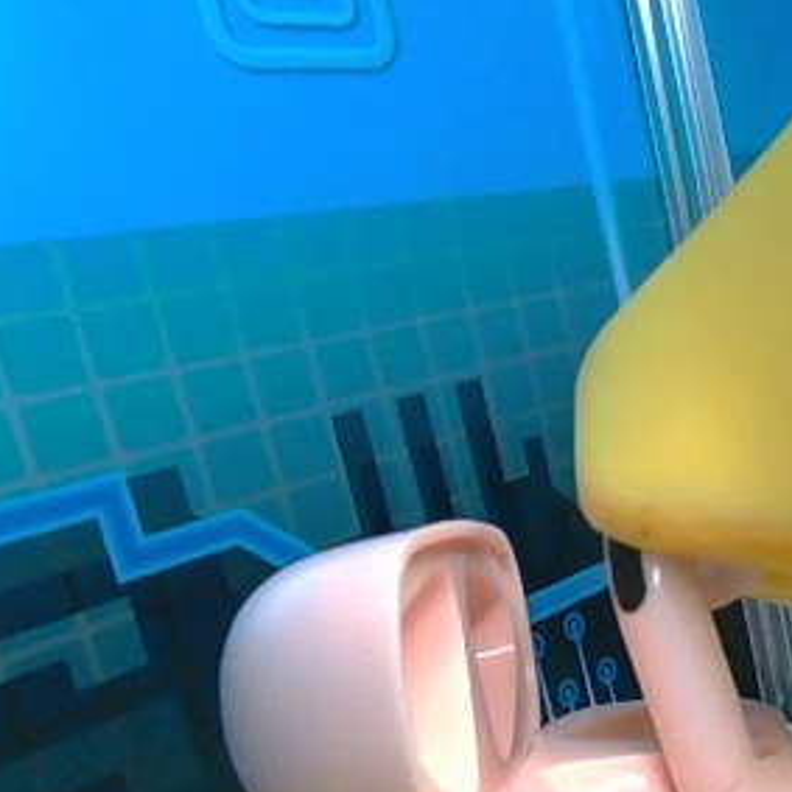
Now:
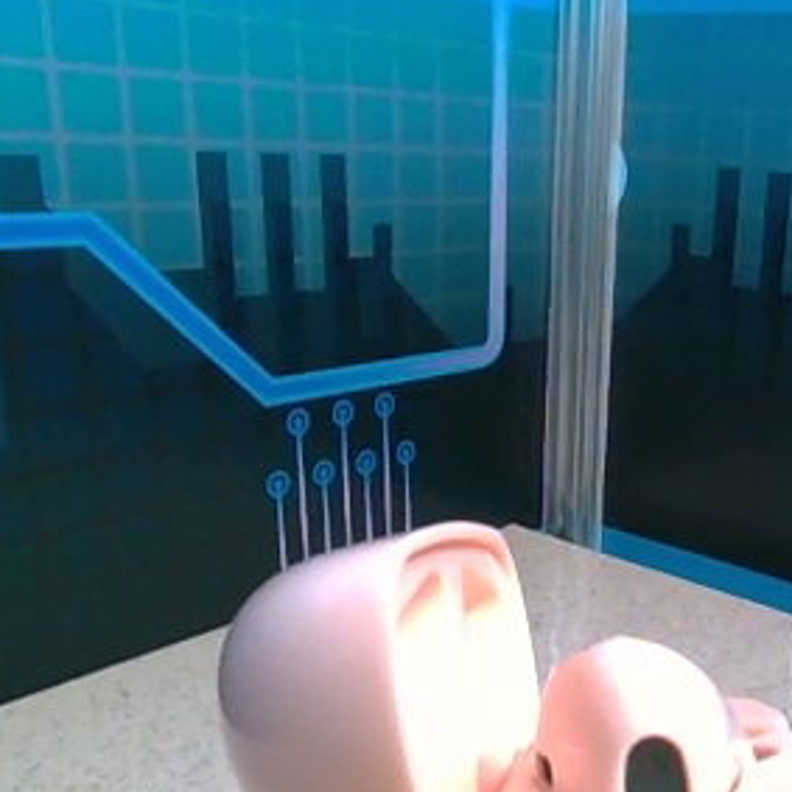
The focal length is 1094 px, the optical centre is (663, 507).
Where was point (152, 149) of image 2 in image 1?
[288, 427]
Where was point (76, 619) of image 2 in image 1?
out of view
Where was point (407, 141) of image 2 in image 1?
[538, 346]
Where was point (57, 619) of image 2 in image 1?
out of view
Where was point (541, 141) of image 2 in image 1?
hidden
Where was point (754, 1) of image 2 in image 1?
out of view
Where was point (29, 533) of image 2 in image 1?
out of view
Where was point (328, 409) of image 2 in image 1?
hidden
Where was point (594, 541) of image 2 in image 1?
out of view
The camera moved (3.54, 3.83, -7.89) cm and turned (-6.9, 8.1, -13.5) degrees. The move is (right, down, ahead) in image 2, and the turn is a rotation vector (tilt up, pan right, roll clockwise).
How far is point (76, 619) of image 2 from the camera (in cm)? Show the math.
In image 1: out of view, so can't triangulate
Depth by eye ~ 62.5 cm
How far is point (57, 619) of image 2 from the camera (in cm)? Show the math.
In image 1: out of view, so can't triangulate
Depth by eye ~ 61.6 cm
